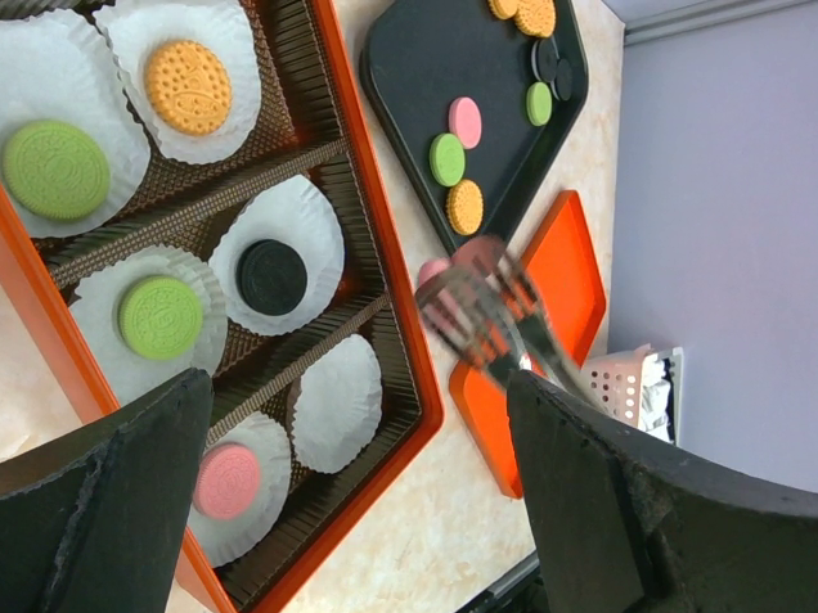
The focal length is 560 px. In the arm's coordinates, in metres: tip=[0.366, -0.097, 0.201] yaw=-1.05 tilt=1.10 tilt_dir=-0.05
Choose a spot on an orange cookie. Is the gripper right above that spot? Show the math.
Orange cookie: pixel (189, 95)
Going straight down, the gripper lands at: (91, 342)
Error right in the image ≈ 0.045 m
Error up in the image ≈ 0.129 m
Image right, in the arm's axes = (cos(yaw), sin(yaw)) = (cos(-1.05), sin(-1.05)) = (0.498, -0.867)
Image up, in the arm's axes = (-sin(yaw), cos(yaw)) = (0.867, 0.498)
Move = error right * image right + error up * image up = 0.045 * (0.498, -0.867) + 0.129 * (0.867, 0.498) = (0.134, 0.025) m
New position = tip + move = (0.366, -0.097) + (0.134, 0.025) = (0.500, -0.072) m
Length of the move = sqrt(0.134^2 + 0.025^2) = 0.136 m
Lined up (within 0.02 m)? 0.136 >= 0.02, so no
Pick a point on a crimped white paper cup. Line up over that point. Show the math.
Crimped white paper cup: pixel (27, 70)
Going straight down, the gripper lands at: (91, 342)
Error right in the image ≈ -0.030 m
Error up in the image ≈ 0.123 m
Image right, in the arm's axes = (cos(yaw), sin(yaw)) = (cos(-1.05), sin(-1.05)) = (0.498, -0.867)
Image up, in the arm's axes = (-sin(yaw), cos(yaw)) = (0.867, 0.498)
Move = error right * image right + error up * image up = -0.030 * (0.498, -0.867) + 0.123 * (0.867, 0.498) = (0.092, 0.087) m
New position = tip + move = (0.366, -0.097) + (0.092, 0.087) = (0.458, -0.010) m
Length of the move = sqrt(0.092^2 + 0.087^2) = 0.127 m
Already lined up (within 0.02 m)? 0.127 >= 0.02, so no
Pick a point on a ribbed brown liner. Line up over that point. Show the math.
Ribbed brown liner: pixel (189, 199)
Going straight down, the gripper lands at: (91, 342)
Error right in the image ≈ 0.034 m
Error up in the image ≈ 0.071 m
Image right, in the arm's axes = (cos(yaw), sin(yaw)) = (cos(-1.05), sin(-1.05)) = (0.498, -0.867)
Image up, in the arm's axes = (-sin(yaw), cos(yaw)) = (0.867, 0.498)
Move = error right * image right + error up * image up = 0.034 * (0.498, -0.867) + 0.071 * (0.867, 0.498) = (0.078, 0.006) m
New position = tip + move = (0.366, -0.097) + (0.078, 0.006) = (0.444, -0.091) m
Length of the move = sqrt(0.078^2 + 0.006^2) = 0.078 m
Already lined up (within 0.02 m)? 0.078 >= 0.02, so no
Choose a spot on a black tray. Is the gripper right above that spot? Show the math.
Black tray: pixel (444, 54)
Going straight down, the gripper lands at: (91, 342)
Error right in the image ≈ 0.293 m
Error up in the image ≈ 0.232 m
Image right, in the arm's axes = (cos(yaw), sin(yaw)) = (cos(-1.05), sin(-1.05)) = (0.498, -0.867)
Image up, in the arm's axes = (-sin(yaw), cos(yaw)) = (0.867, 0.498)
Move = error right * image right + error up * image up = 0.293 * (0.498, -0.867) + 0.232 * (0.867, 0.498) = (0.347, -0.138) m
New position = tip + move = (0.366, -0.097) + (0.347, -0.138) = (0.713, -0.235) m
Length of the move = sqrt(0.347^2 + (-0.138)^2) = 0.373 m
Lined up (within 0.02 m)? 0.373 >= 0.02, so no
